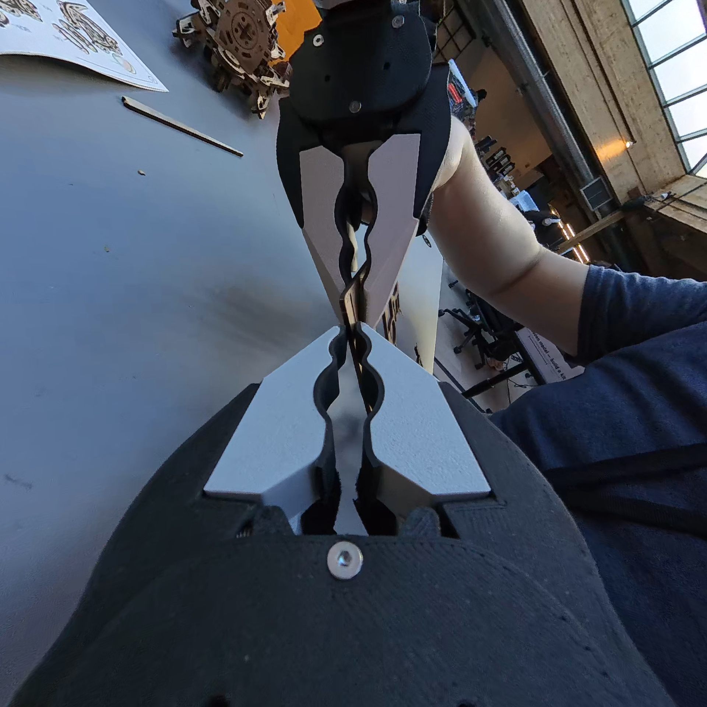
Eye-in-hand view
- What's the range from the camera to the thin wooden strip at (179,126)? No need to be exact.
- 239 millimeters.
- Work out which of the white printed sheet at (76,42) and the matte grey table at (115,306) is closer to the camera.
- That would be the matte grey table.
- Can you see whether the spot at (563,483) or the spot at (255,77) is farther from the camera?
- That's the spot at (255,77).
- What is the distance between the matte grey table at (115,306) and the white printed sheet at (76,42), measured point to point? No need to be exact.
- 194 millimeters or so.
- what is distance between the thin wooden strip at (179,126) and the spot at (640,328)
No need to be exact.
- Around 478 millimeters, point to point.
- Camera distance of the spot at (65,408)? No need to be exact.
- About 120 millimeters from the camera.
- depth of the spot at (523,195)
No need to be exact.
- 4725 millimeters, roughly.
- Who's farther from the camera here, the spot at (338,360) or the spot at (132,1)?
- That would be the spot at (132,1).
